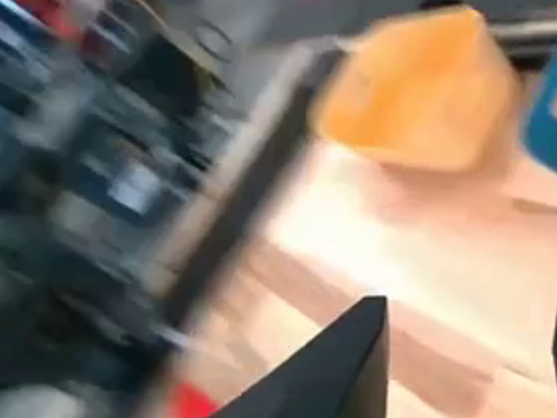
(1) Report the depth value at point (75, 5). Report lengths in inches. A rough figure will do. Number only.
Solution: 169
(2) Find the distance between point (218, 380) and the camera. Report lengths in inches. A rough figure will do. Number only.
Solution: 22
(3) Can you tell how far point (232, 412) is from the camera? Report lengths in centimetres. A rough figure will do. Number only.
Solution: 7
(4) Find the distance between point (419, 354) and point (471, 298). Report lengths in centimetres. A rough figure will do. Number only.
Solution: 5
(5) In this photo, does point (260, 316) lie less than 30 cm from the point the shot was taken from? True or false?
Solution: false
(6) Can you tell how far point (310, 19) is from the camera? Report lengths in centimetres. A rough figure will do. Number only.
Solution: 381
